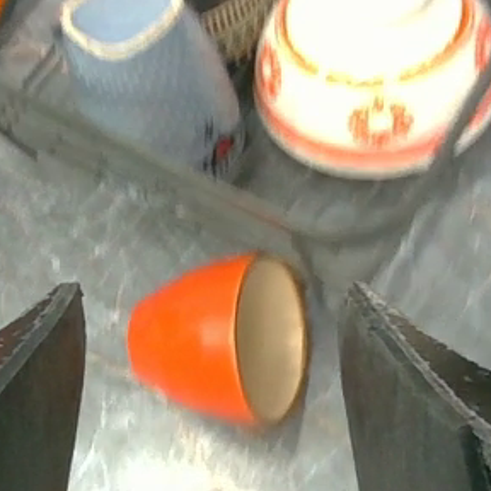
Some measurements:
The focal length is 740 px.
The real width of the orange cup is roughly 73 millimeters.
